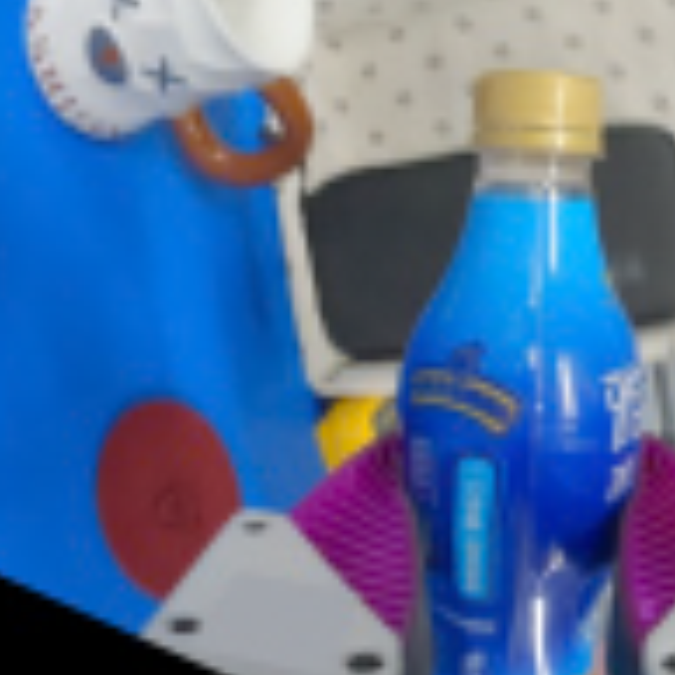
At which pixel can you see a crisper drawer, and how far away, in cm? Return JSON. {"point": null, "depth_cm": null}
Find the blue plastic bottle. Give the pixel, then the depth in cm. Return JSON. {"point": [518, 441], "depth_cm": 10.2}
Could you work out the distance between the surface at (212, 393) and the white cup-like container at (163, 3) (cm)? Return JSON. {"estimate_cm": 17.9}
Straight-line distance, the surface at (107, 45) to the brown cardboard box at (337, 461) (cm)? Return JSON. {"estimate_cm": null}
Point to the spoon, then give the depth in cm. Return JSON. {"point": null, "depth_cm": null}
